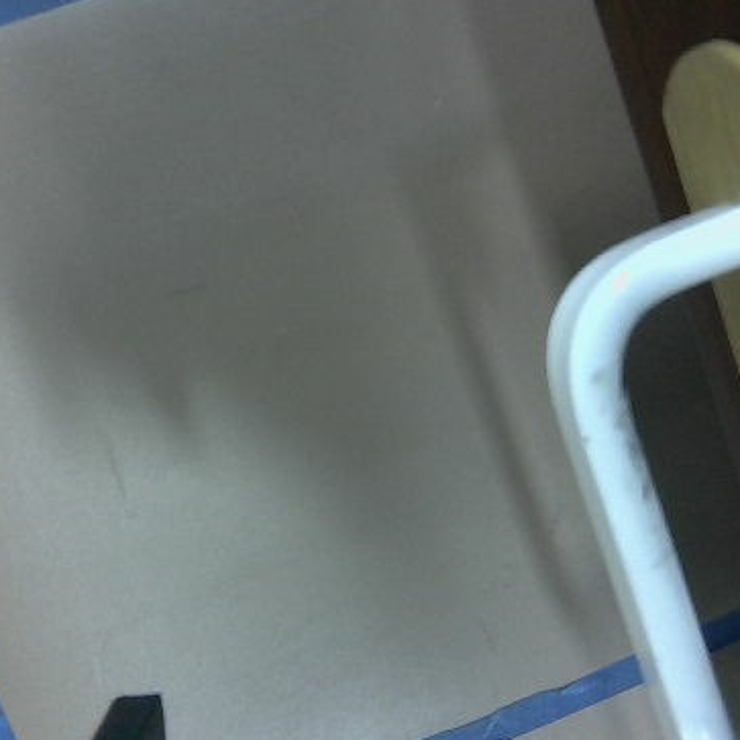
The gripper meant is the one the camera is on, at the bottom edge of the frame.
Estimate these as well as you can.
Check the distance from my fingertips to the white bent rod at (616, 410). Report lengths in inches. 2.3 inches.
